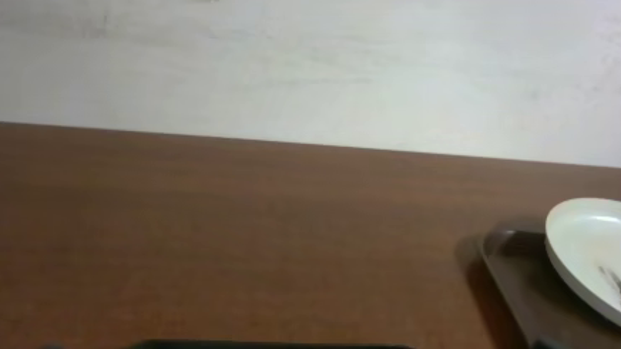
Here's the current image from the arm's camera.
Determine whether the point at 187,164 is located at a distance greater than 90 centimeters from the camera. -> No
Estimate the camera's range to the point at 425,116. -> Around 64.9 centimeters
How far does the camera sit from the point at 379,173? -> Around 59.0 centimeters
Between the point at 425,116 and the point at 187,164, how far is it? -> Around 32.9 centimeters
Which is closer to where the photo was taken from, the point at 197,128 or the point at 442,217? -> The point at 442,217
Could you check if the point at 366,214 is closer to the camera than 21 centimeters? -> No
Can you tell how far the point at 372,99 is from the camera? -> Around 62.9 centimeters
Estimate the distance that separates the point at 372,99 and the point at 197,128. -> Around 23.7 centimeters
